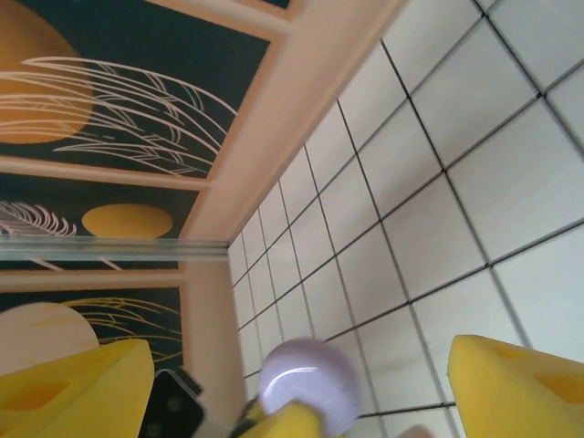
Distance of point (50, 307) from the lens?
72.7 cm.
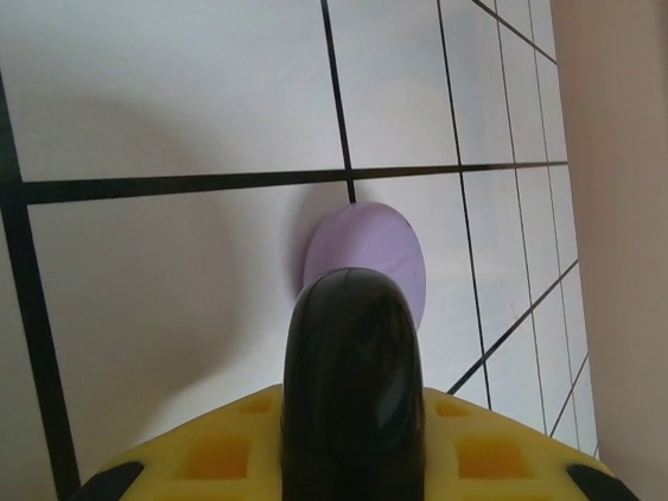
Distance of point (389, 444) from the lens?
6.1 cm.
